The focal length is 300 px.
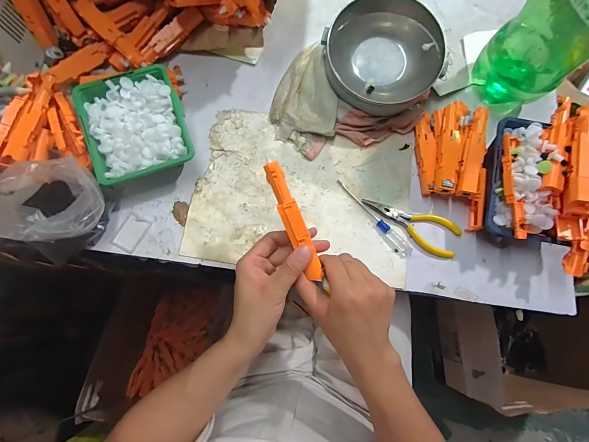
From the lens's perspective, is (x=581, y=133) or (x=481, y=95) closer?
(x=581, y=133)

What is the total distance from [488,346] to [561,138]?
22.15 inches

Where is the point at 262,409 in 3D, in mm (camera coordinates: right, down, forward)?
(-40, 235, 379)

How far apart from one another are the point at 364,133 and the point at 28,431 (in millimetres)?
1038

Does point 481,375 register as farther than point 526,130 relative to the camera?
Yes

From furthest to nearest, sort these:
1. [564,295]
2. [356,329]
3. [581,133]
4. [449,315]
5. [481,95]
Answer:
[449,315]
[481,95]
[564,295]
[581,133]
[356,329]

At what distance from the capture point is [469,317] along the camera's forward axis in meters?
0.782

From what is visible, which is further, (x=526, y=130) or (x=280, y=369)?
(x=280, y=369)

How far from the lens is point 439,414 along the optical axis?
906 mm

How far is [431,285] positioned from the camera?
37.5 centimetres

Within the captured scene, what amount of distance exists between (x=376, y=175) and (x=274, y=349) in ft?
0.944

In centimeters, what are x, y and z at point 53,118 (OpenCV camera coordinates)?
(-28.5, -12.1, 36.0)

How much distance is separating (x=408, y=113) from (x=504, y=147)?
121 mm

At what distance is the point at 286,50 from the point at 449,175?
0.936 ft

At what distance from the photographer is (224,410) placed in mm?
395

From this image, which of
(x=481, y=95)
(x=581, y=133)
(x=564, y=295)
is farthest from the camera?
(x=481, y=95)

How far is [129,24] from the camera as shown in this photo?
0.420 m

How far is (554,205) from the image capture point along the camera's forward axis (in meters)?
0.340

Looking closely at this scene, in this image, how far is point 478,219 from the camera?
379 mm

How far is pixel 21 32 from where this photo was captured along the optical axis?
1.220 ft

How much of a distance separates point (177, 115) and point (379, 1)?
0.286 metres

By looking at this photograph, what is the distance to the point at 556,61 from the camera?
39.8 centimetres

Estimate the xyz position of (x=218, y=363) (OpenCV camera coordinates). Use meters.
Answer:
(-0.074, 0.138, 0.295)
